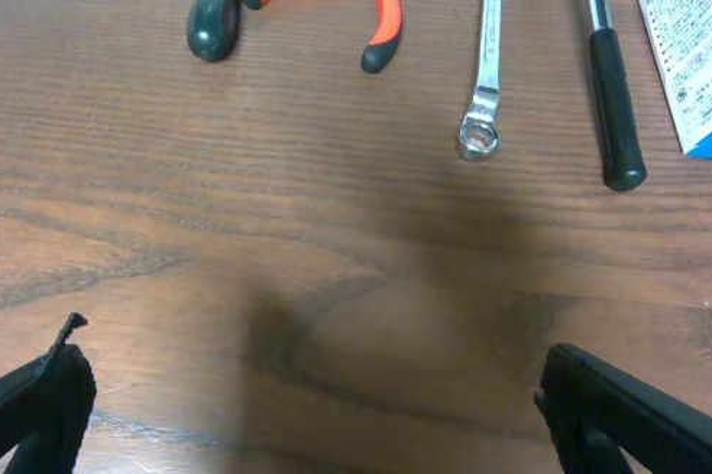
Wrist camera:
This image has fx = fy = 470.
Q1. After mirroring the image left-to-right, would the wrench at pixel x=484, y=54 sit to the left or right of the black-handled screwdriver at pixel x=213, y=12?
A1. left

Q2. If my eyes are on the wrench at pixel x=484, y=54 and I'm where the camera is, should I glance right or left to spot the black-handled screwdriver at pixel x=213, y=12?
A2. left

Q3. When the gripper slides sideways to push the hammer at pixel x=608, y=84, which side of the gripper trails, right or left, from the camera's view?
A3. left

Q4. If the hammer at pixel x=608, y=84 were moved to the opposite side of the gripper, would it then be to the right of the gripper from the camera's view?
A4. no

